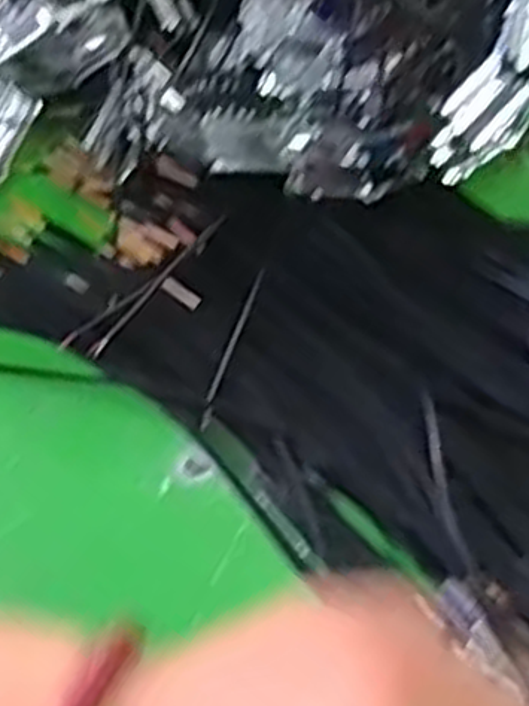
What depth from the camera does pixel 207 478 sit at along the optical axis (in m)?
0.41

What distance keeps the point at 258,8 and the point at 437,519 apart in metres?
0.21

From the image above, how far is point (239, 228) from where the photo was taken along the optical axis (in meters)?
0.45

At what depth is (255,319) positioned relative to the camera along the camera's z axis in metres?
0.43

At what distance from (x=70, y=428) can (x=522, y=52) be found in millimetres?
236

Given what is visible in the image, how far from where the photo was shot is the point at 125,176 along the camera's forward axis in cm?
45.8

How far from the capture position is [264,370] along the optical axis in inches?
16.72

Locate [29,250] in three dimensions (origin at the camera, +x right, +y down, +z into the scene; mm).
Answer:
(-102, -44, 458)

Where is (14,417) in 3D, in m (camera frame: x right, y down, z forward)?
(-0.098, 0.025, 0.414)

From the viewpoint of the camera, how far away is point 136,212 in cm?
46.8

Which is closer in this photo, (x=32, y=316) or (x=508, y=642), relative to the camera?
(x=508, y=642)

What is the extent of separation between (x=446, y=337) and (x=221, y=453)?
0.10 metres

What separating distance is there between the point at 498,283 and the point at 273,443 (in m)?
0.11

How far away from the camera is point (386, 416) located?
1.348 feet

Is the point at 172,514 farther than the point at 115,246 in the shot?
No

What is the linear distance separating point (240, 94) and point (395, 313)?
0.376ft

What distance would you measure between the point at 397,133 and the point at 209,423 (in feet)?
0.46

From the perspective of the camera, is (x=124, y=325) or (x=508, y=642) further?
(x=124, y=325)

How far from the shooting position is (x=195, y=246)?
1.460 ft

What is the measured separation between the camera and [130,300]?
17.11 inches

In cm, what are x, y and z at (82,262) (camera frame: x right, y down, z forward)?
(-7.8, -3.9, 45.6)
